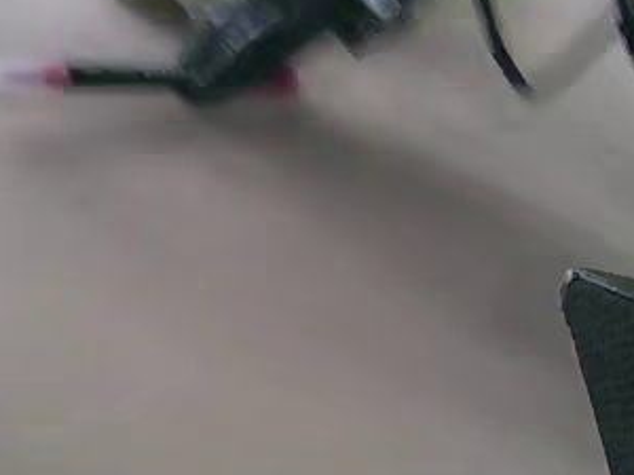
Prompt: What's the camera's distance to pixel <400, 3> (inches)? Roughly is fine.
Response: 13 in.

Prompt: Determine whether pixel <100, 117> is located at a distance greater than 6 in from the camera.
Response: Yes.

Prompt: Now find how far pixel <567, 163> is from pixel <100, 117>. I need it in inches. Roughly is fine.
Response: 8 in.

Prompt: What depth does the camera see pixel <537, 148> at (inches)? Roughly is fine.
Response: 16 in.

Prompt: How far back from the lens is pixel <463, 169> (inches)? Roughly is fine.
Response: 15 in.

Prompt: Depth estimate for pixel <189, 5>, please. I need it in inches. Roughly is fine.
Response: 16 in.

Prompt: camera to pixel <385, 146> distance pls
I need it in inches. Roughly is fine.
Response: 14 in.

